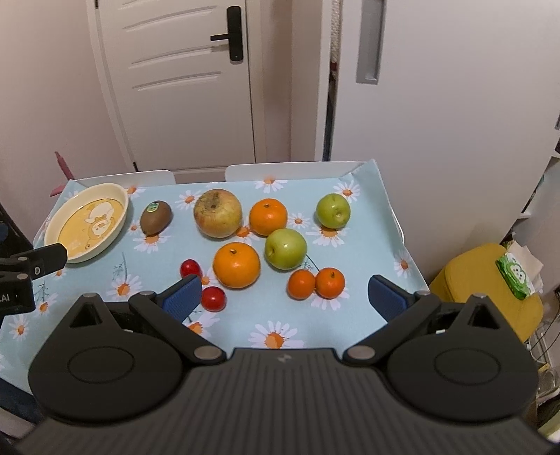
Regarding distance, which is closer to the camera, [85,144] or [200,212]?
[200,212]

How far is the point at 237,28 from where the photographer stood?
93.8cm

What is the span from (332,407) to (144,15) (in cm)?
142.7

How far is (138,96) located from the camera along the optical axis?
3.684 feet

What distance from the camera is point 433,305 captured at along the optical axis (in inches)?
2.96

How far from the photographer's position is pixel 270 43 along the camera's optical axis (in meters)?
1.013

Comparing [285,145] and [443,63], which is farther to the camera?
[285,145]

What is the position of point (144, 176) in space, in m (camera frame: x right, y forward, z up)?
(-0.280, 0.470, 0.077)

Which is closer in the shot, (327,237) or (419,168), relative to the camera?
(327,237)

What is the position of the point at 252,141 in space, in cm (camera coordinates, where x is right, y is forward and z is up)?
(-16.4, 138.1, 39.8)

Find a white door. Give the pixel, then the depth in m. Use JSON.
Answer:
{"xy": [182, 81], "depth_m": 1.105}

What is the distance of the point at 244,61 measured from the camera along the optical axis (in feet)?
3.504

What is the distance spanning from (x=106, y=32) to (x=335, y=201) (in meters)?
1.399

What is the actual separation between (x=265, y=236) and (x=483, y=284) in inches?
29.82

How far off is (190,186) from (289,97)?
3.038 feet

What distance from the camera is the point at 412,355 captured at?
52 millimetres

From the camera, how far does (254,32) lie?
0.965 metres

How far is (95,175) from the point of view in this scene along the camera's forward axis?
1.090 m
